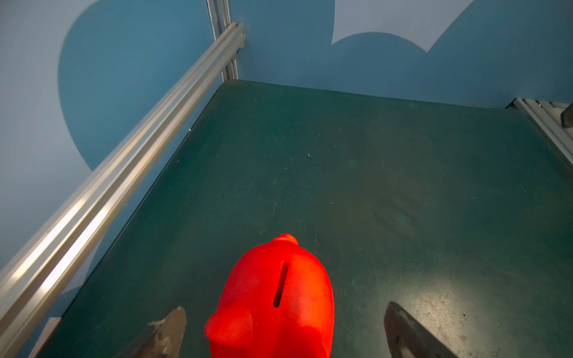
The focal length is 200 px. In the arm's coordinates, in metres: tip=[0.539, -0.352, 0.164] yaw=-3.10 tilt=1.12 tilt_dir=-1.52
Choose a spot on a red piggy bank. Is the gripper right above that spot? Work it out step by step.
Red piggy bank: pixel (279, 294)
Spot straight below the gripper: (284, 312)
Gap right in the picture ≈ -0.004 m
Gap up in the picture ≈ 0.011 m
Picture right, in the arm's axes = (cos(yaw), sin(yaw)) = (cos(-3.10), sin(-3.10)) = (-0.999, -0.042)
Picture up, in the arm's axes = (-sin(yaw), cos(yaw)) = (0.042, -0.999)
Move = gap right × picture right + gap up × picture up = -0.004 × (-0.999, -0.042) + 0.011 × (0.042, -0.999) = (0.004, -0.011) m
Goal = tip + move = (0.539, -0.352) + (0.004, -0.011) = (0.543, -0.363) m
Length of the move = √(0.004² + (-0.011)²) = 0.012 m
Lined up (within 0.02 m)? 0.012 < 0.02, so yes
